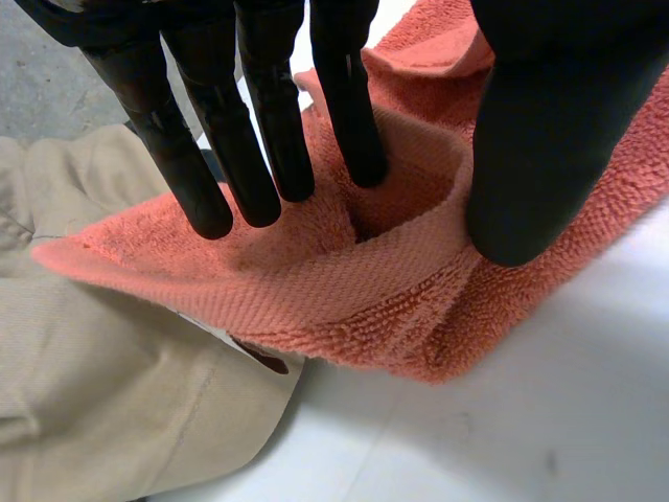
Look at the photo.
What's the distance to point 306,479 from the camera position?
[1] 0.274 meters
[2] 0.085 meters
[3] 0.153 meters
3
So how far away from us is point 568,305 in this picture?
[1] 0.123 meters
[2] 0.217 meters
1
In this image, which is closer: point 325,381 or point 107,134?
[1] point 107,134
[2] point 325,381
2
Find the depth of point 97,163.
[1] 0.107 meters
[2] 0.221 meters
2
